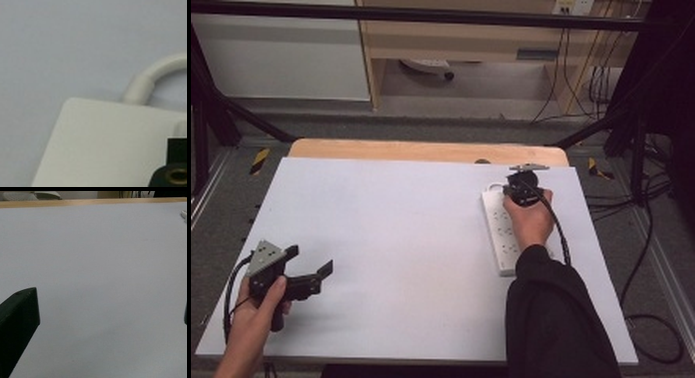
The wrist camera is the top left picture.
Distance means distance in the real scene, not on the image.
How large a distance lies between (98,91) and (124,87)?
0.039ft

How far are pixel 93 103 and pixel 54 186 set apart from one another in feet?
0.105

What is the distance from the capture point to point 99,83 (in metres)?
0.167

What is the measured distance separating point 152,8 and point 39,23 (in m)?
0.058

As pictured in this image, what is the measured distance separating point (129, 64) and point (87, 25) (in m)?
0.034

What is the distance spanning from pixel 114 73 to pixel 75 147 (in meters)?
0.053

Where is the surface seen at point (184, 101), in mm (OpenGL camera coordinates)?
(40, -4, -153)

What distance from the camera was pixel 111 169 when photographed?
118 mm

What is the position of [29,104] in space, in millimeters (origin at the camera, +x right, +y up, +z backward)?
(-27, -5, -169)

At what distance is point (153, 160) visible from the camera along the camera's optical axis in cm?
11.6

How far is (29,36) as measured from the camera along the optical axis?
19.1cm

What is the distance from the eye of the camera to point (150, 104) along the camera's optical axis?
0.155 meters

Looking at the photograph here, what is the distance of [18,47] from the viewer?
0.619 ft

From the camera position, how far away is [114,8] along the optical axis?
7.54 inches

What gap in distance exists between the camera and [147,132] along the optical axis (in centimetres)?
12.2

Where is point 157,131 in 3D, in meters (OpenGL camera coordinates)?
(0.022, -0.013, -0.121)

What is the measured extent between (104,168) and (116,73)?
60mm

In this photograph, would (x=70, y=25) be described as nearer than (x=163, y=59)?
No

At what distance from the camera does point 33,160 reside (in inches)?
6.05
